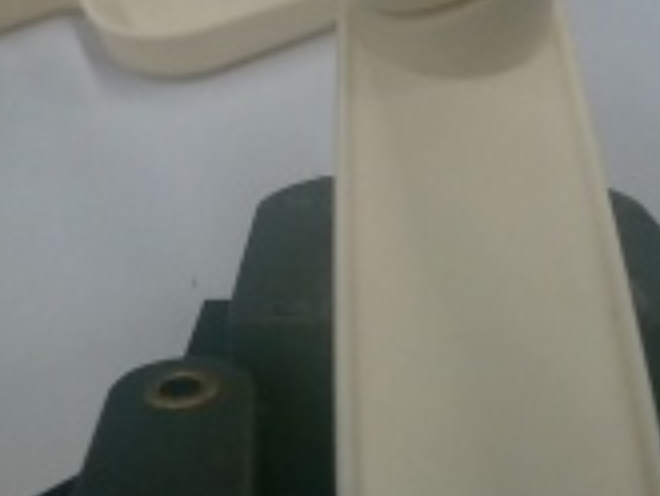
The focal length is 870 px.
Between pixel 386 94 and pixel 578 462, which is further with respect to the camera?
pixel 386 94

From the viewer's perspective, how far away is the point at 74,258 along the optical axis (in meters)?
0.249

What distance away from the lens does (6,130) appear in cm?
29.3

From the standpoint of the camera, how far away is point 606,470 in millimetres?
67

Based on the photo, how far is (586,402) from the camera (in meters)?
0.070

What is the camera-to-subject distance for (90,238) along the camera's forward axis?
254 millimetres

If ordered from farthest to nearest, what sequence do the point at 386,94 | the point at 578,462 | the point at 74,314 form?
1. the point at 74,314
2. the point at 386,94
3. the point at 578,462

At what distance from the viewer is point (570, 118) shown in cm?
8.8

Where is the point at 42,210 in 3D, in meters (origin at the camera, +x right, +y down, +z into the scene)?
(-0.085, -0.011, 0.265)

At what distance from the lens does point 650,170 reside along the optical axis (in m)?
0.243

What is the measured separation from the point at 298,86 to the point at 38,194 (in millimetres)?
89

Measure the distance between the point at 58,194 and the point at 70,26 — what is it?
0.095 meters

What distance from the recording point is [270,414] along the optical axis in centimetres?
8.1

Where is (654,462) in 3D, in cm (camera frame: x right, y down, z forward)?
(2.6, 1.7, 6.7)

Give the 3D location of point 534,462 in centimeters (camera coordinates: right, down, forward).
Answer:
(1.6, 1.7, 6.8)

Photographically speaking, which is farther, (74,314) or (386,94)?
(74,314)

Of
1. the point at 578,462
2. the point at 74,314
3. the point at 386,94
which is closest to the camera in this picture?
the point at 578,462

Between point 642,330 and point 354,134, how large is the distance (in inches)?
1.34

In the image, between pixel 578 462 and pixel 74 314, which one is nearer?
pixel 578 462

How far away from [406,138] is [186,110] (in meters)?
0.212

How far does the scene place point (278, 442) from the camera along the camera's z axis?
0.080 m
